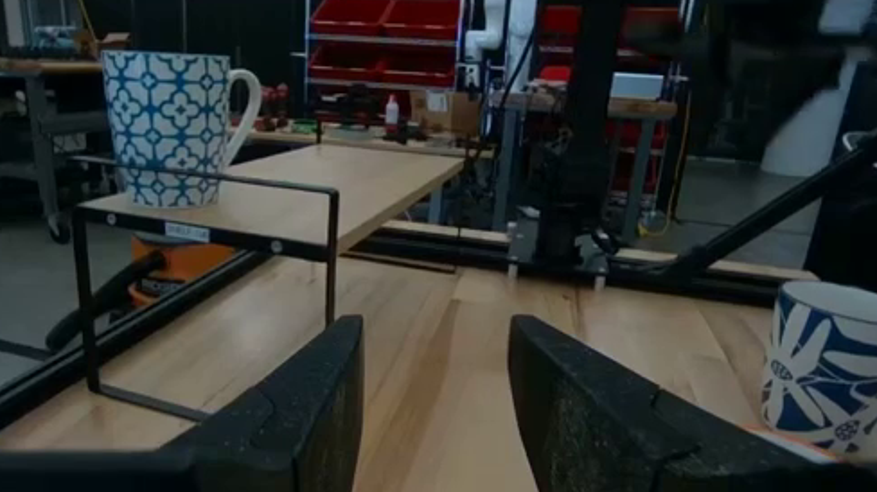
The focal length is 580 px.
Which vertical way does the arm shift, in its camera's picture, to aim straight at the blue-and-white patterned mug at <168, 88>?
Up
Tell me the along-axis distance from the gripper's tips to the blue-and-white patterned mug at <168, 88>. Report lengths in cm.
29.7 cm
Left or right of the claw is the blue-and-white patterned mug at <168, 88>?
Left
